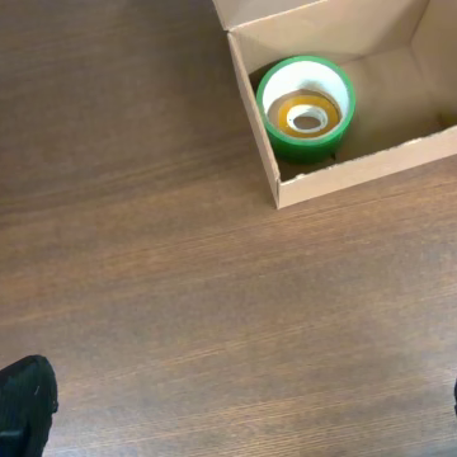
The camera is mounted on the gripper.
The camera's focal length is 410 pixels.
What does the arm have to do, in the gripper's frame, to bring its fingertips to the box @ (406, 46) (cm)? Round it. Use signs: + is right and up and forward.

[16, 6, 41]

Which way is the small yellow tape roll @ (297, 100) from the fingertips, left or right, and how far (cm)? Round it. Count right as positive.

4

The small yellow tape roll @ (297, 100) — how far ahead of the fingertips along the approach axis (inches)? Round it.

14

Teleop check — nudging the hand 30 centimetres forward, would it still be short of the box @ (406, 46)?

yes

